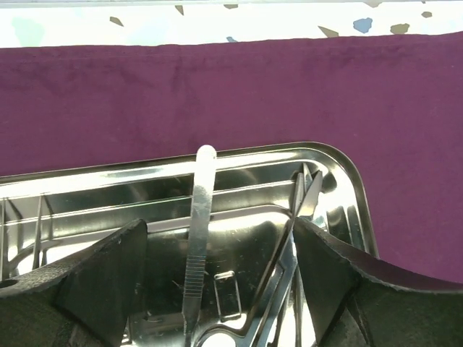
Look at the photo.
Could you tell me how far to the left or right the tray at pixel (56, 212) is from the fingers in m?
left by 0.088 m
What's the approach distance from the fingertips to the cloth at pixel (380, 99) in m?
0.091 m
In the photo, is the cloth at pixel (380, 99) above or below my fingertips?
above
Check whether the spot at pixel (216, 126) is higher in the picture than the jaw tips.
yes
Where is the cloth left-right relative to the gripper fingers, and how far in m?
right by 0.111 m
